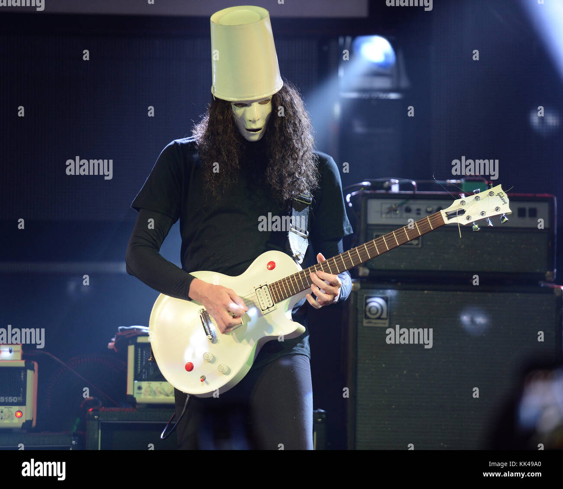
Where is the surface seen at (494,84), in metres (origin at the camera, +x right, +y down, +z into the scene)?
(1.13, -0.85, 3.00)

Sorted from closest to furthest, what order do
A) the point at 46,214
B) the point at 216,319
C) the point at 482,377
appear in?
the point at 216,319 → the point at 482,377 → the point at 46,214

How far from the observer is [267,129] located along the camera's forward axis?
6.66 ft

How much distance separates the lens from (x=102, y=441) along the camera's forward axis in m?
2.43

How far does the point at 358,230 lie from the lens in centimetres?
250

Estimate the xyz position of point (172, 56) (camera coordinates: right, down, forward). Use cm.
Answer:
(-58, -100, 300)

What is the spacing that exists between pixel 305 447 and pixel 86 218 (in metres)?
1.85

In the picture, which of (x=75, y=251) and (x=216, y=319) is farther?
(x=75, y=251)

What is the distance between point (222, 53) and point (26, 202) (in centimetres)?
161

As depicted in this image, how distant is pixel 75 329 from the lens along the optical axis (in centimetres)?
301

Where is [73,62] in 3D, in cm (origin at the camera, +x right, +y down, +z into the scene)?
(-110, -96, 299)

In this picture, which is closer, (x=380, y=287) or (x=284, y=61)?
(x=380, y=287)

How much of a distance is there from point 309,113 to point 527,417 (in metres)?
1.76

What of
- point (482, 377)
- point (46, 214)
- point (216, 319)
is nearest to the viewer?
point (216, 319)

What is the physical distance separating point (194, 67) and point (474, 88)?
4.89 ft

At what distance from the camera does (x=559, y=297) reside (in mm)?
2408

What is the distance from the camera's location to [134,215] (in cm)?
300

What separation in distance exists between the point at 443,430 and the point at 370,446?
0.31 metres

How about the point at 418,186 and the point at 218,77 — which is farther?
the point at 418,186

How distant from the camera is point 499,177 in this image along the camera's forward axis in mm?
2986

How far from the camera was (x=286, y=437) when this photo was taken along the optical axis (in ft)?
5.55

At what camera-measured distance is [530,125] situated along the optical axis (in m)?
2.99

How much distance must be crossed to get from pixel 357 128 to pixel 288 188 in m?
1.33
